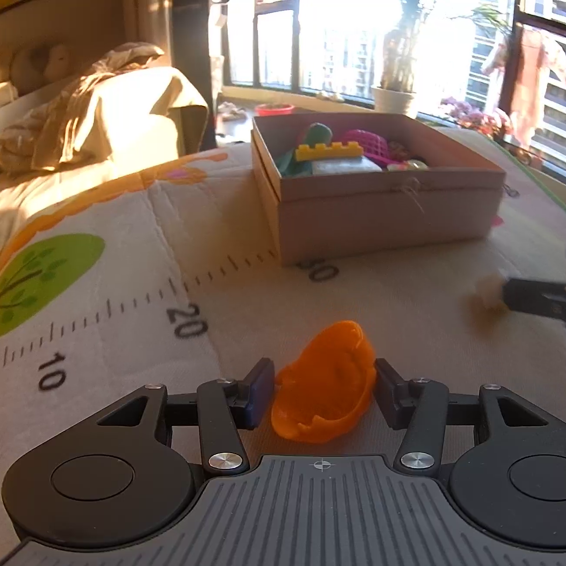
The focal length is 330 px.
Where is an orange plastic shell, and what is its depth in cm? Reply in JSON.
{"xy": [324, 387], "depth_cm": 13.5}
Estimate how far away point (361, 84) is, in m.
2.430
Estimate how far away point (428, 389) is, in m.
0.094
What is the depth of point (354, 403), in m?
0.130
